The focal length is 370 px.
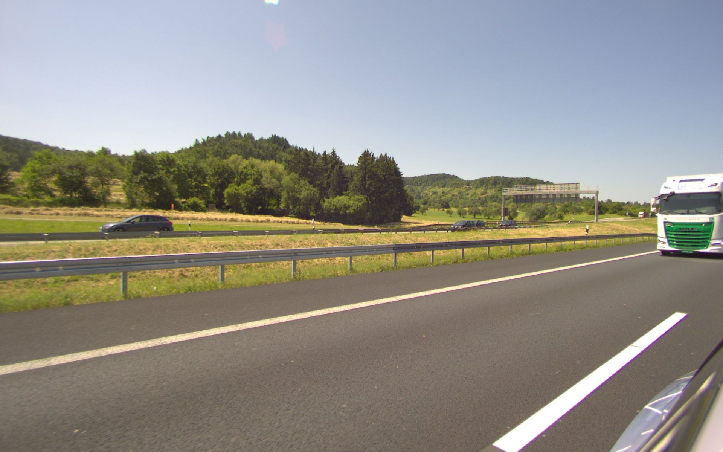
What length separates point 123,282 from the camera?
8088mm

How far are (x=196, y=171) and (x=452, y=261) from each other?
76.8 meters

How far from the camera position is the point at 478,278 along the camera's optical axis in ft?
32.5

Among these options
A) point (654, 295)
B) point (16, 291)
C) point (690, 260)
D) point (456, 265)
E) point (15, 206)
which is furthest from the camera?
point (15, 206)

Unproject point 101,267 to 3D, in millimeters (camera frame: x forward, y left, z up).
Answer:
(7313, 4995, -858)

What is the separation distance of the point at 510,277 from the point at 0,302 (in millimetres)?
11071

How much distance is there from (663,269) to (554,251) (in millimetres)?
6933

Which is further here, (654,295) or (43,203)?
(43,203)

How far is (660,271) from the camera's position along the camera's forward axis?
11.8m

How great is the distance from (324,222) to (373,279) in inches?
2450

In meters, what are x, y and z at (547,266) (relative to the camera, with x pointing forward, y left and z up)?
(12.82, -6.55, -1.46)

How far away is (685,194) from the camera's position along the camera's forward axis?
17.8 m

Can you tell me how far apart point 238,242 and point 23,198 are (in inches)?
1926

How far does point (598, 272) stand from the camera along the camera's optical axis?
36.7 ft

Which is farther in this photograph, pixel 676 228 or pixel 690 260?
pixel 676 228

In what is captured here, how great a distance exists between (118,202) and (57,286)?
219ft

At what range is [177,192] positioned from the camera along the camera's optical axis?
72.1 metres

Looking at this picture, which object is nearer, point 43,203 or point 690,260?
point 690,260

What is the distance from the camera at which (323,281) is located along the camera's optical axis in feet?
30.7

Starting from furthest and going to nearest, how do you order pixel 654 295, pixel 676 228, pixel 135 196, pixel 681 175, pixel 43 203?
1. pixel 135 196
2. pixel 43 203
3. pixel 681 175
4. pixel 676 228
5. pixel 654 295

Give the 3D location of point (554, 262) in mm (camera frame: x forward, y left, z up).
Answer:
(14115, -7448, -1478)

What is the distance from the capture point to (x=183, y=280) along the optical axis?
9329 millimetres

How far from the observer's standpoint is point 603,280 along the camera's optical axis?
955 centimetres
